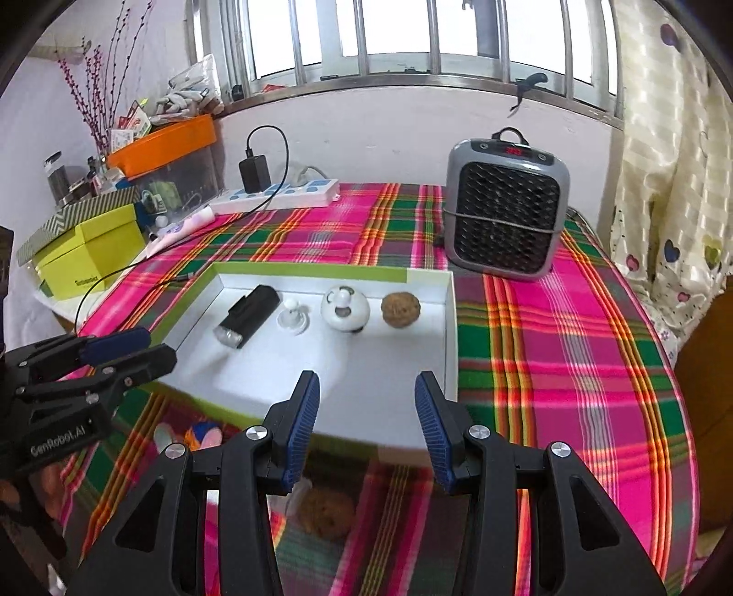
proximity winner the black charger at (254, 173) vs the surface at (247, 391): The surface at (247, 391).
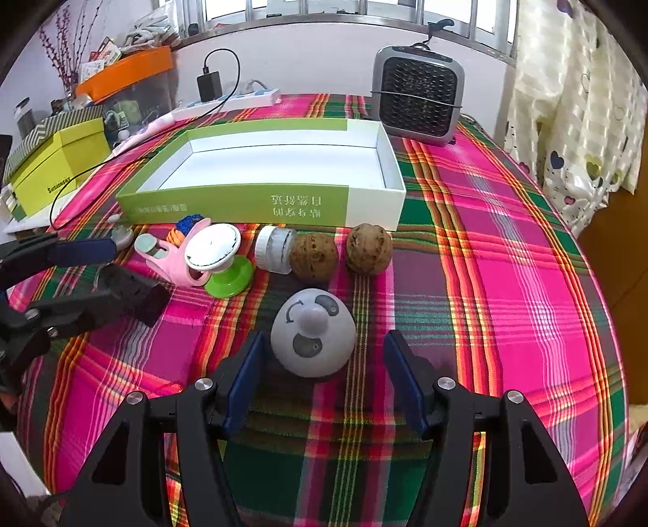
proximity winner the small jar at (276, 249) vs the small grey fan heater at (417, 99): The small jar.
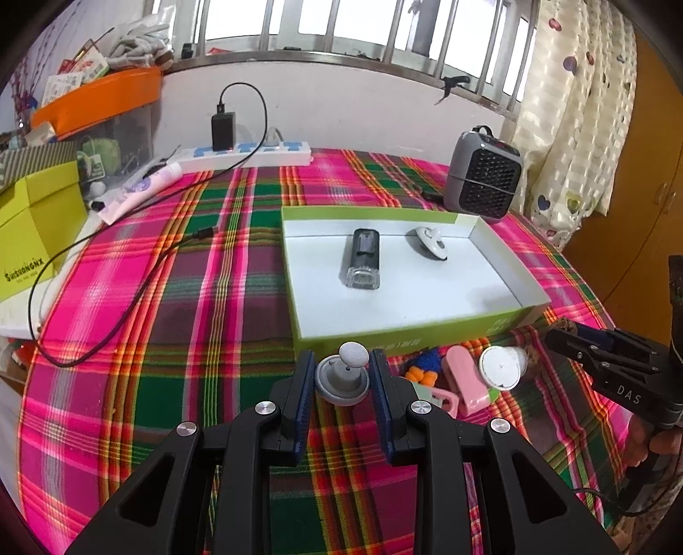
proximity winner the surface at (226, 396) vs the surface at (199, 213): The surface at (226, 396).
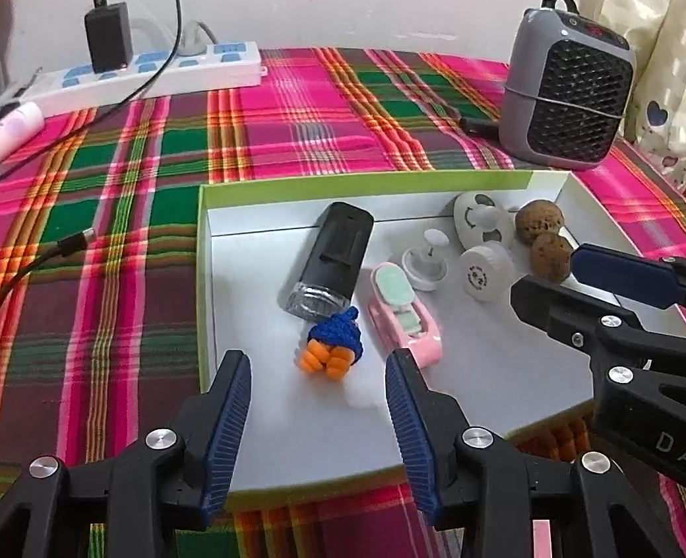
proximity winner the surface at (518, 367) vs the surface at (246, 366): The surface at (246, 366).
